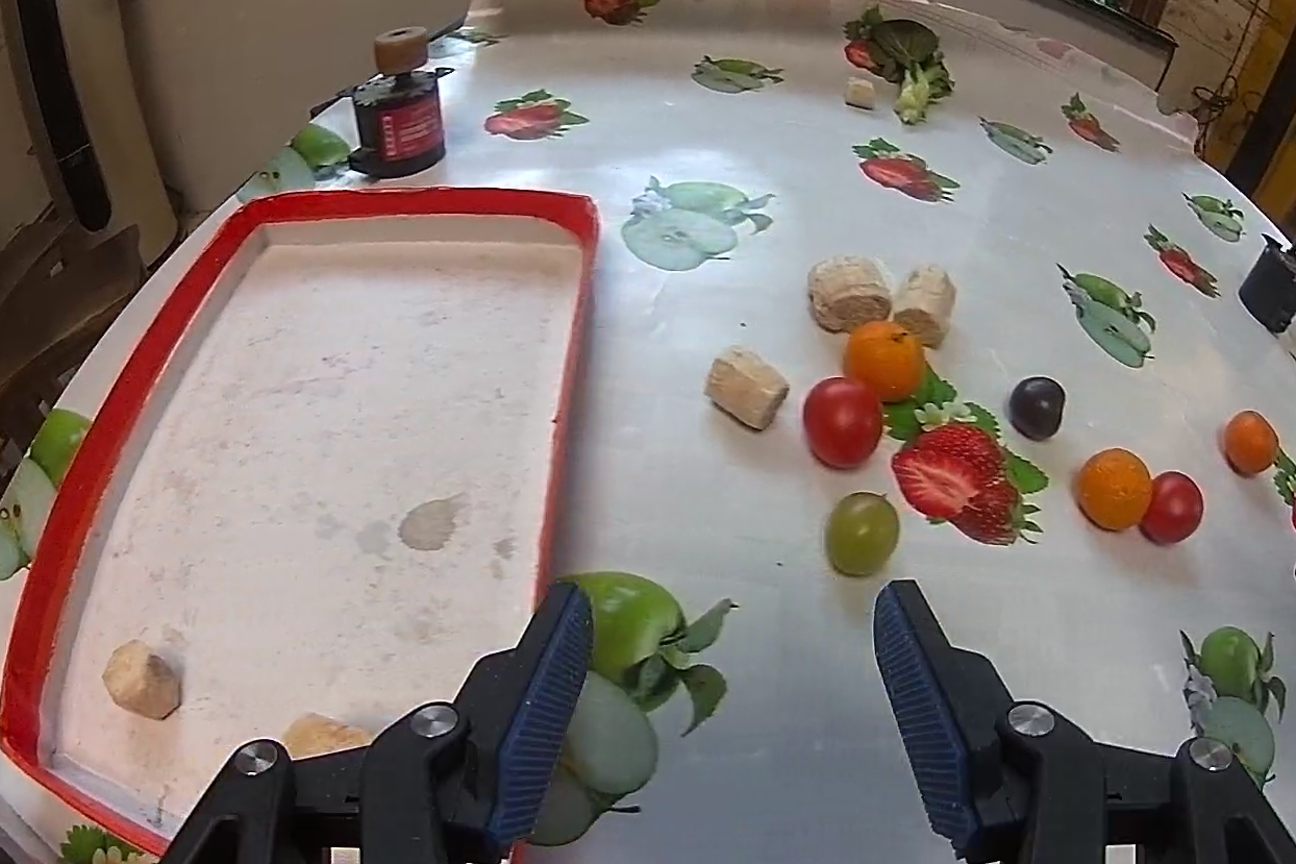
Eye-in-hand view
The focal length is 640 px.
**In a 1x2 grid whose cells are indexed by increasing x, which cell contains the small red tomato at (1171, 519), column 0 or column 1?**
column 1

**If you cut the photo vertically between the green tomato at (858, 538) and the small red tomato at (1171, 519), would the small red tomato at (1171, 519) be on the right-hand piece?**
yes

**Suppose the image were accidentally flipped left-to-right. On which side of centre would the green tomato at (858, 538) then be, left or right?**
left

